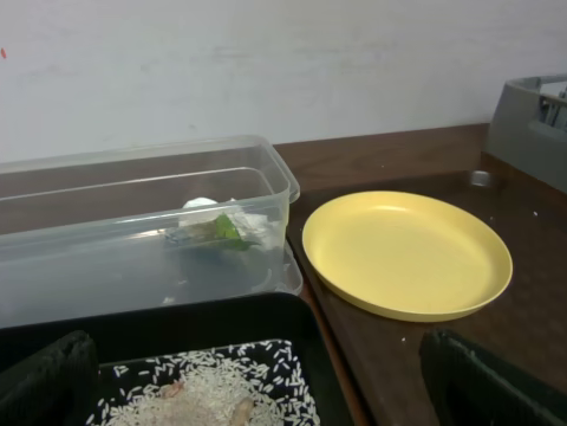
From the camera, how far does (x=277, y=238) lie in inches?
12.12

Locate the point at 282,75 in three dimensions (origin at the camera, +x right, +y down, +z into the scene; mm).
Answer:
(-2, -202, 563)

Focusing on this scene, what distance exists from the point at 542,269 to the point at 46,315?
1.395 feet

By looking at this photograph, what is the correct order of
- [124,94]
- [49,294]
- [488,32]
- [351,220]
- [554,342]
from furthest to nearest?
[488,32] → [124,94] → [351,220] → [554,342] → [49,294]

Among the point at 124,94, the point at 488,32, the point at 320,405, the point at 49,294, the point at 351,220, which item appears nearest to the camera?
the point at 320,405

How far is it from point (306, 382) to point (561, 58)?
707 millimetres

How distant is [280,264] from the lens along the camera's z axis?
1.085 ft

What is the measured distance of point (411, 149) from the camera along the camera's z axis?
0.60m

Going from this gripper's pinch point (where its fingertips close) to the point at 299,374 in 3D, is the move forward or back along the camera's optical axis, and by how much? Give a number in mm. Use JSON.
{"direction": "forward", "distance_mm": 170}

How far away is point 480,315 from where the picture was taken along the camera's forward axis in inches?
12.45

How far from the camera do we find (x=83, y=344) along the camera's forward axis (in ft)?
0.30

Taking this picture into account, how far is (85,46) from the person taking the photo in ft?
1.58

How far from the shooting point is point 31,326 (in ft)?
0.80

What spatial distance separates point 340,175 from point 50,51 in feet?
1.36

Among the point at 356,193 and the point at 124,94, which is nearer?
the point at 356,193

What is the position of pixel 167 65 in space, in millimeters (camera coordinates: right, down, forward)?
(-160, -203, 517)

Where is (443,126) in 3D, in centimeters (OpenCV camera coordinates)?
(27.2, -14.8, 67.4)

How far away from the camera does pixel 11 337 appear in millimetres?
243

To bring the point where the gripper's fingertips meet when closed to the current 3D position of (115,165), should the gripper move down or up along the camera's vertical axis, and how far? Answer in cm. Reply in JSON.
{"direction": "up", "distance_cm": 7.9}

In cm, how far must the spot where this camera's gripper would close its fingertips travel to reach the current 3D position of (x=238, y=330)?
19.6

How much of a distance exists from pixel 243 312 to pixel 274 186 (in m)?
0.11

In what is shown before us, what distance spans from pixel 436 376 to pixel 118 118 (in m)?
0.55

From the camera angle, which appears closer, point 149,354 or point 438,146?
point 149,354

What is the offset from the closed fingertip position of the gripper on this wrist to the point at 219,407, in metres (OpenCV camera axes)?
(-0.033, 0.090, 0.146)

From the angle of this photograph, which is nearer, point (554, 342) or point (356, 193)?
point (554, 342)

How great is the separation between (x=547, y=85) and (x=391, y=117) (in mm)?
222

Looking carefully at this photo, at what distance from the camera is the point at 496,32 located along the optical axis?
2.016ft
